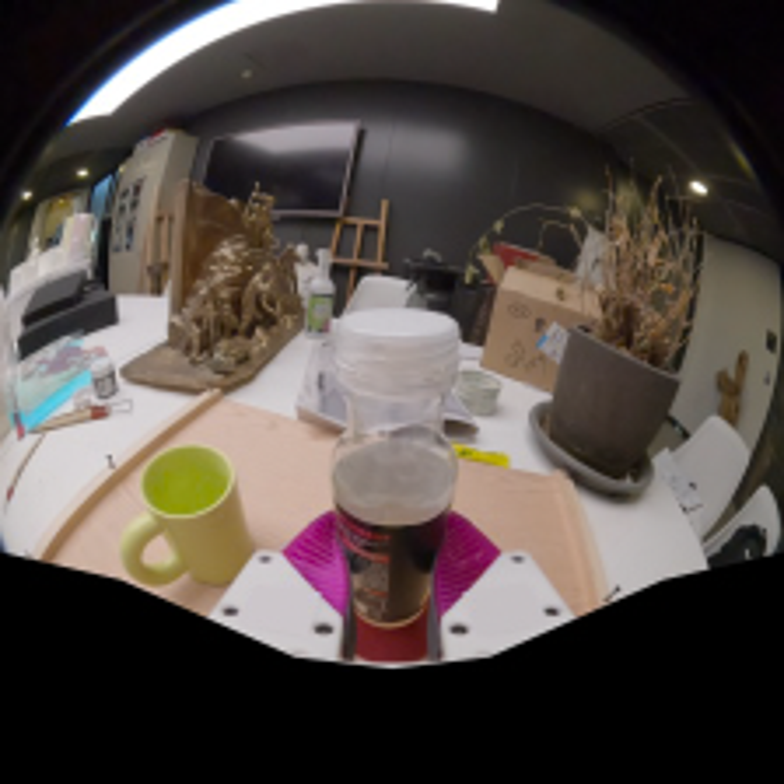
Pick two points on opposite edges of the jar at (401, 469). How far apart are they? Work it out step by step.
Physical size ≈ 4.2 cm
Opposite edges: (334, 469), (456, 469)
Apparent size = 456 − 334 = 122 px
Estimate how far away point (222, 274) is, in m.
0.447
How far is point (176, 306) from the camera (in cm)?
49.6
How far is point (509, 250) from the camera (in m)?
1.711
